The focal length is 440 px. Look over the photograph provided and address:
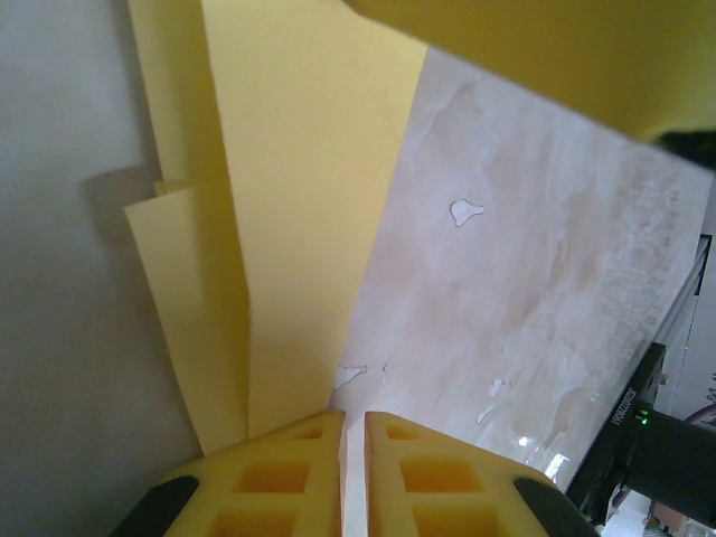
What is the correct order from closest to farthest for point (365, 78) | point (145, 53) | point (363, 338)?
point (145, 53)
point (365, 78)
point (363, 338)

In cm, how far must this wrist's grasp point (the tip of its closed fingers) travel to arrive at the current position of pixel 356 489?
2.3

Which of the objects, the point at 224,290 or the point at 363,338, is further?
the point at 363,338

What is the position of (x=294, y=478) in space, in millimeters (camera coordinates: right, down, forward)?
(-9, 34, 72)

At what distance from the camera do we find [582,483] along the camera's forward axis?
283 mm

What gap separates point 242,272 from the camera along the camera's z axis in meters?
0.07

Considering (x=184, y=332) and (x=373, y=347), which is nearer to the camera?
(x=184, y=332)

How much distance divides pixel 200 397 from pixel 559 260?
0.15 m

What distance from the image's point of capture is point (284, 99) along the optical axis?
0.07 meters

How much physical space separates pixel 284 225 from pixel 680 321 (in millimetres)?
558

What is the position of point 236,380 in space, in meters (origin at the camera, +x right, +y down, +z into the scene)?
(-0.019, 0.018, 0.073)

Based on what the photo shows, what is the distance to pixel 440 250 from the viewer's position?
0.11 meters

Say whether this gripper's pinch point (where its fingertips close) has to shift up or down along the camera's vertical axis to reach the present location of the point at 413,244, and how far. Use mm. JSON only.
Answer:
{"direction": "up", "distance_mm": 41}

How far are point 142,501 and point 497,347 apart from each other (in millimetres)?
118

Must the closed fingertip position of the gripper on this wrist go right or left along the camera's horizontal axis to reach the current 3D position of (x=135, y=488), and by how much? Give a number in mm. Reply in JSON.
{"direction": "left", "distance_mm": 33}

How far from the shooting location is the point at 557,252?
0.17 meters

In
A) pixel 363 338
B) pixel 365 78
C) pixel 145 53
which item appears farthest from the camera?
pixel 363 338

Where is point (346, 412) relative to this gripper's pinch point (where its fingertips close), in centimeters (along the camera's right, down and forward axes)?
(-0.2, -0.3, 0.4)

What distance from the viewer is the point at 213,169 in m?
0.06

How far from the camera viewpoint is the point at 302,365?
8.2 centimetres

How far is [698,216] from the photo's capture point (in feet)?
1.36

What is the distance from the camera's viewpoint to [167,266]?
0.06 meters

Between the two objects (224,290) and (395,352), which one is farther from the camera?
(395,352)

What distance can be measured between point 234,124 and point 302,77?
14mm

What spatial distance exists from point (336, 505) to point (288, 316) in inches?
1.21

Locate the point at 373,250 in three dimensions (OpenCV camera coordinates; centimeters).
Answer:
(0.5, -0.5, 9.2)

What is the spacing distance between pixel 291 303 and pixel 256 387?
0.051ft
